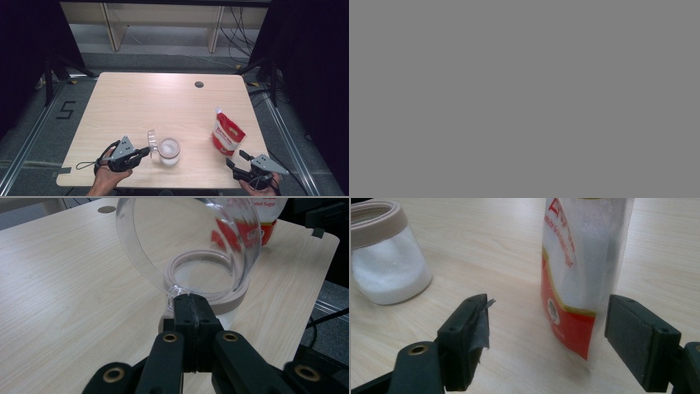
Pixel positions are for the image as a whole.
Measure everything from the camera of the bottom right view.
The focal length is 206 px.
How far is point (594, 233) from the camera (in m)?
0.095
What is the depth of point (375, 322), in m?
0.220
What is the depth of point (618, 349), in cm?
9.2
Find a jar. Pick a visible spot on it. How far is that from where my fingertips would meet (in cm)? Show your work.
Where the fingertips would meet: pixel (544, 309), depth ~ 11.2 cm
Jar: pixel (387, 251), depth ~ 20.6 cm
Ahead = object depth - fingertip depth = 20.6 - 11.2 = 9.4 cm
Right of the fingertips ~ -15.1 cm
Down from the fingertips ~ -5.2 cm
Total distance = sqrt(ahead**2 + right**2 + down**2) = sqrt(9.4**2 + (-15.1)**2 + (-5.2)**2) = 18.5 cm
